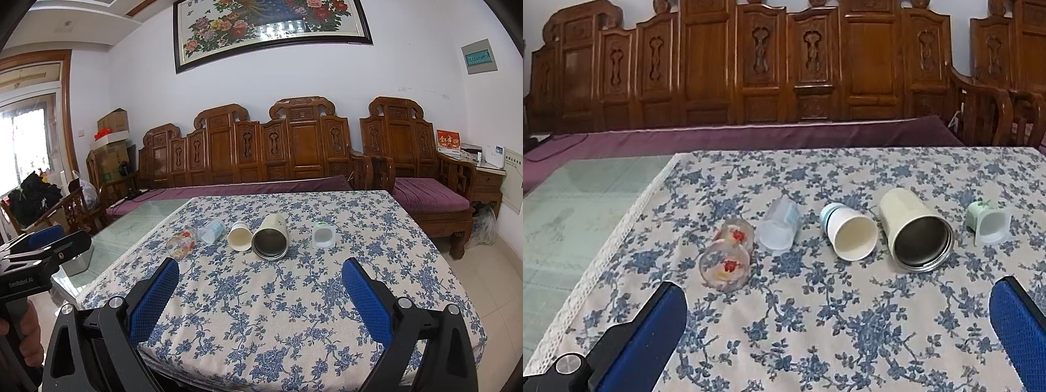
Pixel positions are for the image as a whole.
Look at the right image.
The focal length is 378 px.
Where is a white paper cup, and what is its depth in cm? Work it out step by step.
Location: (849, 229)
Endpoints: (836, 254), (856, 210)
Size in pixels = sqrt((856 - 836)^2 + (254 - 210)^2) = 48 px
Physical size ≈ 7.2 cm
Depth = focal length * physical size / size in pixels = 378 * 7.2 / 48 = 56.7 cm
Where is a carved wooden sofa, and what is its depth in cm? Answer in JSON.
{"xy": [777, 79], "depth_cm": 153.7}
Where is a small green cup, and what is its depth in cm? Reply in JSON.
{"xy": [989, 222], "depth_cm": 56.7}
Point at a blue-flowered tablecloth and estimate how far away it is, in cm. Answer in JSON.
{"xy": [840, 348], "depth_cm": 39.7}
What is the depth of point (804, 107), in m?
1.550
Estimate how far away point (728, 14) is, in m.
1.469
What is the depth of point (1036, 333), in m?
0.084
